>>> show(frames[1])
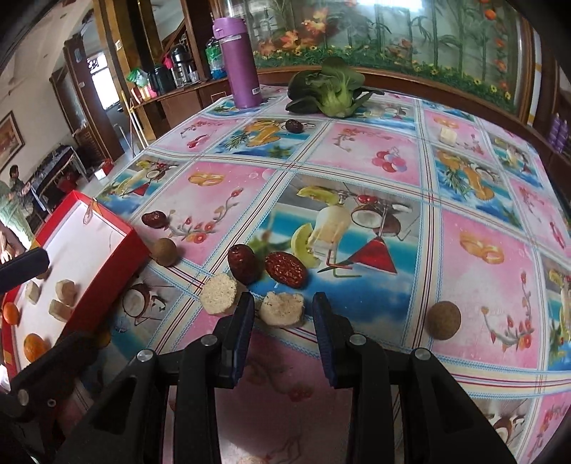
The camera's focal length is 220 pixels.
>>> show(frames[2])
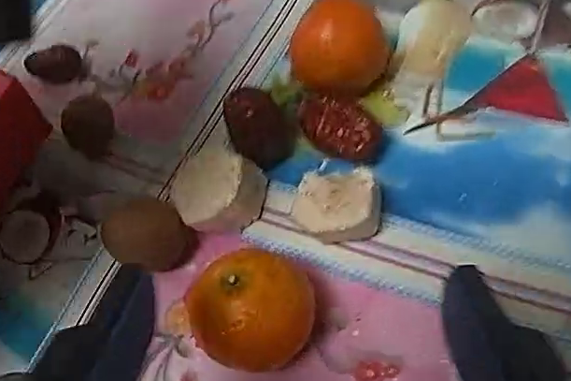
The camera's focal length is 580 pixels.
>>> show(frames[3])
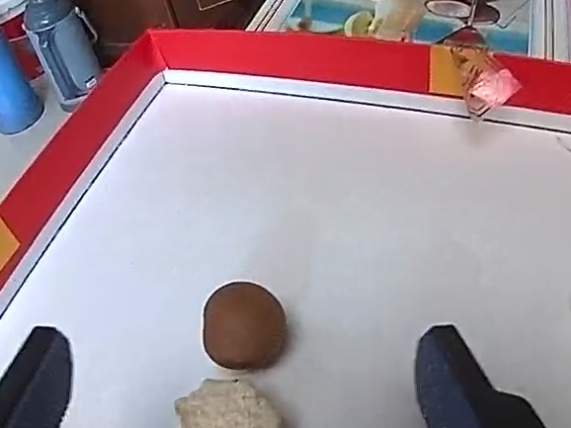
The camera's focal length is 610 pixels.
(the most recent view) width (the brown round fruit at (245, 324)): 0.02 meters.
